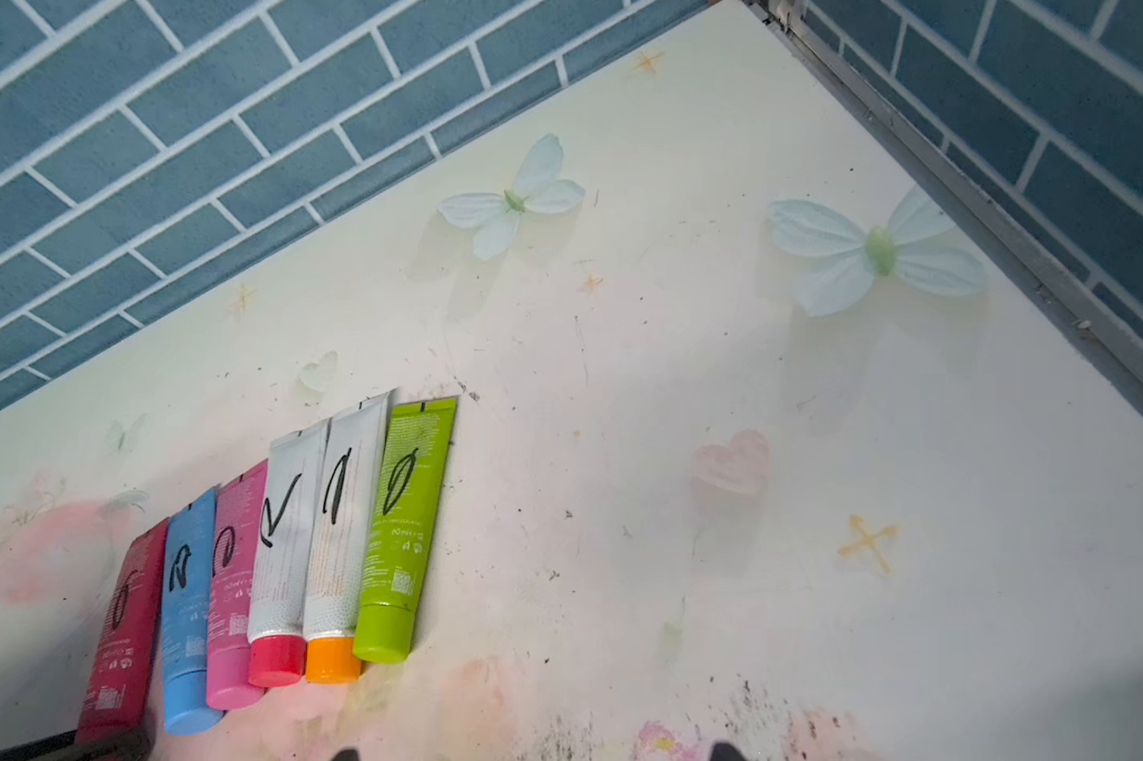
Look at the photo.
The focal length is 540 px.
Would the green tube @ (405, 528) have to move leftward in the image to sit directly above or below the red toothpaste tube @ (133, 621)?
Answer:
Yes.
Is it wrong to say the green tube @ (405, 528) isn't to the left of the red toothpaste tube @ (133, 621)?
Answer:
No.
